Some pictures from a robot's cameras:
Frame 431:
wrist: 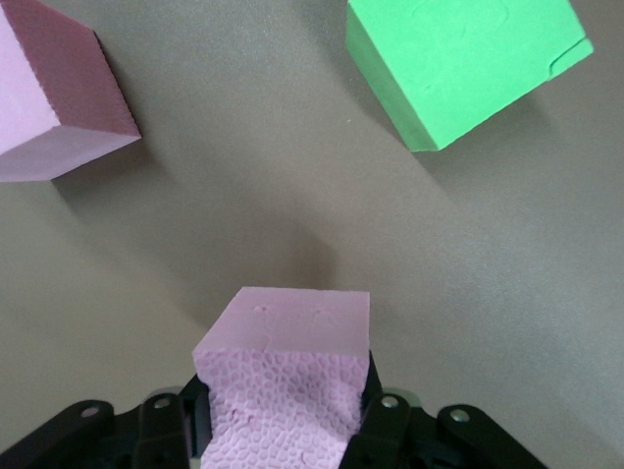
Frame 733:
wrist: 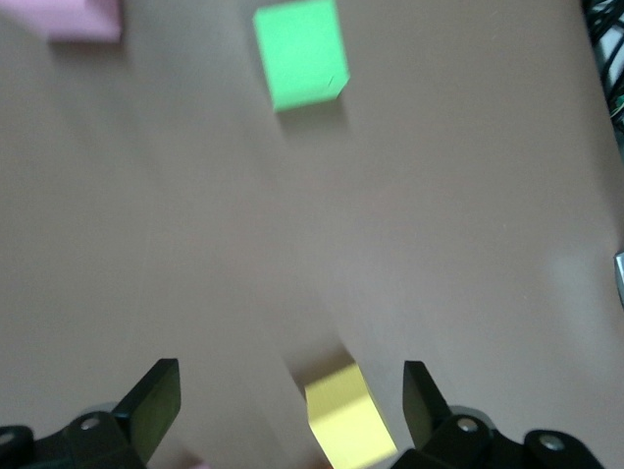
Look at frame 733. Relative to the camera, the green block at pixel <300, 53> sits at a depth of 11 inches.
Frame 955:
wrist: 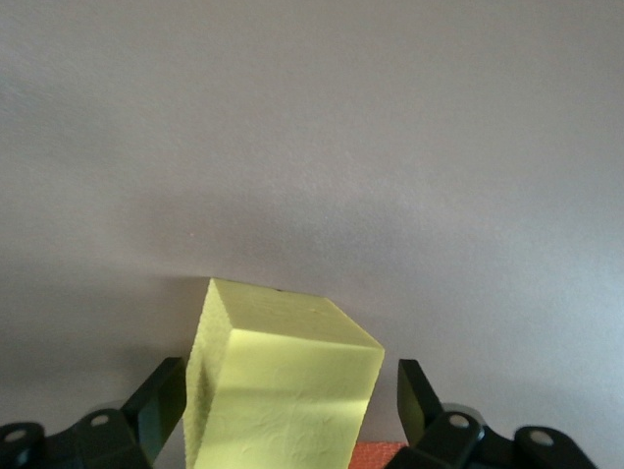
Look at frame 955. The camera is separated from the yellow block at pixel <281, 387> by 5 inches.
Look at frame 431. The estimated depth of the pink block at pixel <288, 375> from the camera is 5 inches.
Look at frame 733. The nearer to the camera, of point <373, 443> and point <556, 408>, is point <373, 443>.
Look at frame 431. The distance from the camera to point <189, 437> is 4 inches.
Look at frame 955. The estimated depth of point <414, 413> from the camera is 5 inches.
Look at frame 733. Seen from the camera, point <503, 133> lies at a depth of 14 inches.
